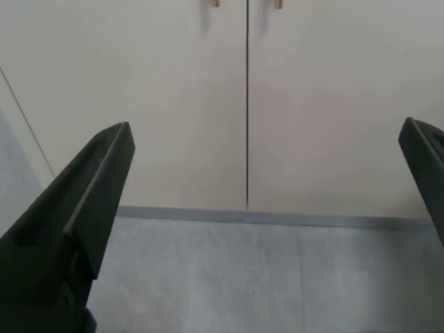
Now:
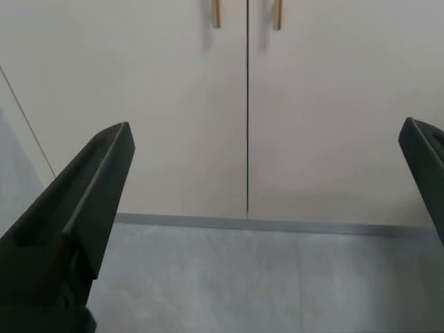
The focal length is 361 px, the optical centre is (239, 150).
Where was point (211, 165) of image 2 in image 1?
[210, 155]
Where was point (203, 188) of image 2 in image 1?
[201, 179]
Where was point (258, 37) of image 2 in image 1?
[258, 18]
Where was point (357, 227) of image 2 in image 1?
[360, 220]
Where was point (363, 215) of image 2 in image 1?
[366, 207]
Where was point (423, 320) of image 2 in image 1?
[427, 314]
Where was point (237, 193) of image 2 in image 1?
[237, 184]
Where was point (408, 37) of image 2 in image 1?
[414, 18]
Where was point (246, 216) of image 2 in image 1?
[246, 209]
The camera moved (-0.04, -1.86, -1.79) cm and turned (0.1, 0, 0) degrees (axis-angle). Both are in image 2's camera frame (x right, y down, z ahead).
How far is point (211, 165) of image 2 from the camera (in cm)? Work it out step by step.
Match in image 1: (210, 155)
Lens distortion: small
Without the rotation = (210, 155) rotated by (-0.1, 0, 0) degrees = (210, 156)
Parallax in y = 156 - 165 = -9 px, too small to triangulate
Estimated depth ≈ 67.7 cm
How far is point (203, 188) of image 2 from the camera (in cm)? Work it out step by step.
Match in image 1: (201, 179)
Lens distortion: small
Without the rotation = (201, 179) rotated by (-0.1, 0, 0) degrees = (201, 180)
Parallax in y = 180 - 188 = -8 px, too small to triangulate
Estimated depth ≈ 72.4 cm
